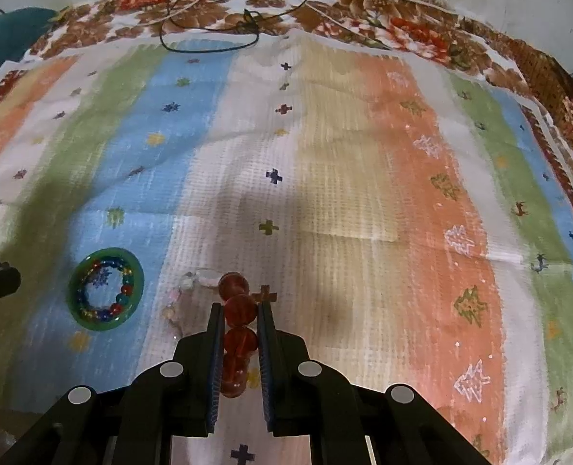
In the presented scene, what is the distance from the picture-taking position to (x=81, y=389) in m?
0.06

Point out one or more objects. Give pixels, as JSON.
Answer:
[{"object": "red bead bracelet", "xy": [239, 310]}]

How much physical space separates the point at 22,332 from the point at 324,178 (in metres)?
0.32

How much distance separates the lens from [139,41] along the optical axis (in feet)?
1.46

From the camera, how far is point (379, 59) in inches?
17.66

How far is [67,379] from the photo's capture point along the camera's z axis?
0.16 m

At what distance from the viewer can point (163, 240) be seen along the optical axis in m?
0.23

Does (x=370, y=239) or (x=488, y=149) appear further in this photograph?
(x=488, y=149)

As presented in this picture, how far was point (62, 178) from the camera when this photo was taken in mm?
263

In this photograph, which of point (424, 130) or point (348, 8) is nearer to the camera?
point (424, 130)

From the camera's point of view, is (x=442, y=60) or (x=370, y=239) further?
(x=442, y=60)

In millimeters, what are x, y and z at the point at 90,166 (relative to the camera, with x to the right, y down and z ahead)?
(-215, -77, 274)

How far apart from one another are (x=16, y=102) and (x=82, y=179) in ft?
1.16

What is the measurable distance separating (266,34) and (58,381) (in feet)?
1.95

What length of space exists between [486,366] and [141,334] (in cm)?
28.8

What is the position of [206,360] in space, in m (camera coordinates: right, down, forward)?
(-0.022, 0.037, 0.078)

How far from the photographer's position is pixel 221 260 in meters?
0.23

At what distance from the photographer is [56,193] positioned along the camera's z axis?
0.825 ft
